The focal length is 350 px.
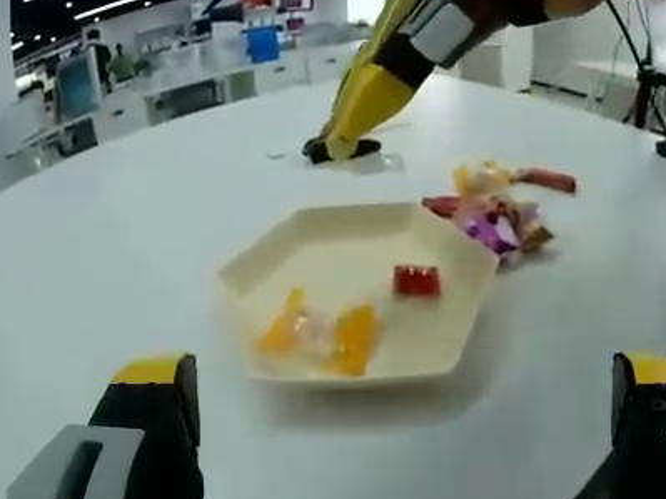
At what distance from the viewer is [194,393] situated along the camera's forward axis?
105 mm

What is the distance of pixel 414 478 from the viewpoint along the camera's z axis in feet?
0.533

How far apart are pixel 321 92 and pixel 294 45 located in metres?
3.342

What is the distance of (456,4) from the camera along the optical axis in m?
0.139

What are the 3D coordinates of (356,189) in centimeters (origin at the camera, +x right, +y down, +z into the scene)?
(2.9, -7.7, 44.8)

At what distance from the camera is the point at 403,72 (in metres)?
0.169

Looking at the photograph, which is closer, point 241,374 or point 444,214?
point 241,374

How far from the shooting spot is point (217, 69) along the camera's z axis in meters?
2.204

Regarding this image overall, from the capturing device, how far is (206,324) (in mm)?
282

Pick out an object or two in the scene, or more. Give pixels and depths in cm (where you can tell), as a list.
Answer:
- white table (54,271)
- red sweet (414,279): 27.3 cm
- cream hexagonal tray (291,267): 32.1 cm

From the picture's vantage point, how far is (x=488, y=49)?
3.475m

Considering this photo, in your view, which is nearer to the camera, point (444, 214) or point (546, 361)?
point (546, 361)

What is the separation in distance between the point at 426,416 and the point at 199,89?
139.20 inches

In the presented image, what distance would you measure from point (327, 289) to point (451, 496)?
18.7cm

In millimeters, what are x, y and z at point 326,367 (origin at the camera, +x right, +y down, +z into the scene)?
(-7, 78, 224)

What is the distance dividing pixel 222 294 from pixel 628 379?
0.256 metres

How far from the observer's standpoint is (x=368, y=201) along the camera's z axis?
419 millimetres

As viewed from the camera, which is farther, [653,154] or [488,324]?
[653,154]
